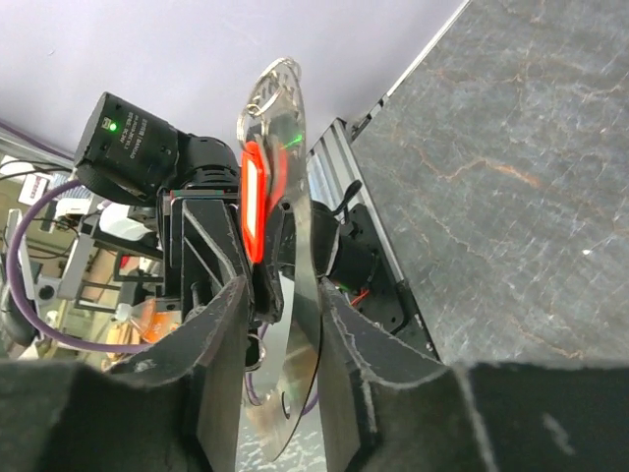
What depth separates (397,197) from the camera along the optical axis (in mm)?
554

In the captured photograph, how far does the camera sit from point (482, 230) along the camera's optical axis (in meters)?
0.436

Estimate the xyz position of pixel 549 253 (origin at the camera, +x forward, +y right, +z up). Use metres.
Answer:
(0.374, 0.199, -0.015)

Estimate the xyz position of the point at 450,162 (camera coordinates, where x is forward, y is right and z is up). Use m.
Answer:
(0.499, 0.155, 0.084)

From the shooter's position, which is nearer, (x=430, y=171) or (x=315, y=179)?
(x=430, y=171)

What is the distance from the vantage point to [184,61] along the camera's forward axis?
62.9 cm

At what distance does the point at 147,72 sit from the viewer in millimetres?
629

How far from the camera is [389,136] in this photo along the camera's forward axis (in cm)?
61.0

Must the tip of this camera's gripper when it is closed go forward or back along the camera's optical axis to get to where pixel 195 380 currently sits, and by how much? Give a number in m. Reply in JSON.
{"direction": "back", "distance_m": 0.085}

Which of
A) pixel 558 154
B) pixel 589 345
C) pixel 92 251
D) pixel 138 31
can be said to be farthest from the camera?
pixel 92 251

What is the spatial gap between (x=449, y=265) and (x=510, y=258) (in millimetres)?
66

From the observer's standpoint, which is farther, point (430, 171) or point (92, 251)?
point (92, 251)

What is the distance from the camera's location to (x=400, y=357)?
0.261 feet

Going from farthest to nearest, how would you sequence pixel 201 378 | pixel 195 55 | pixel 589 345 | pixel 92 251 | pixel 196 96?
1. pixel 92 251
2. pixel 196 96
3. pixel 195 55
4. pixel 589 345
5. pixel 201 378

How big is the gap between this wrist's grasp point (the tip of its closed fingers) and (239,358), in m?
0.040

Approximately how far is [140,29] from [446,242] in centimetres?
50.6

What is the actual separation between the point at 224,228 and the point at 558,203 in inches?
12.21

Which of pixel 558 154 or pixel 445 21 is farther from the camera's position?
pixel 445 21

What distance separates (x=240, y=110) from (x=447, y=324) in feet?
1.564

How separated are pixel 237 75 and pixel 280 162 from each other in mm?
560

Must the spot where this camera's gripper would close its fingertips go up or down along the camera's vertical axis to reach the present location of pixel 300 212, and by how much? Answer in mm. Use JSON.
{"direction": "up", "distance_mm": 26}

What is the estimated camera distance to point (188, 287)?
9.83 inches

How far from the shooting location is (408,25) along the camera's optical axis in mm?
656

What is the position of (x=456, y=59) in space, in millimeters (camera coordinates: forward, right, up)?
(548, 178, 222)

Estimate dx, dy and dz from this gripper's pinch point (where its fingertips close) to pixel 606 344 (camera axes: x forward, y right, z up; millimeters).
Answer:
(172, 223, -61)

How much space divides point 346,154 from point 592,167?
1.209 ft

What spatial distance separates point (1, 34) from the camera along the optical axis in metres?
0.553
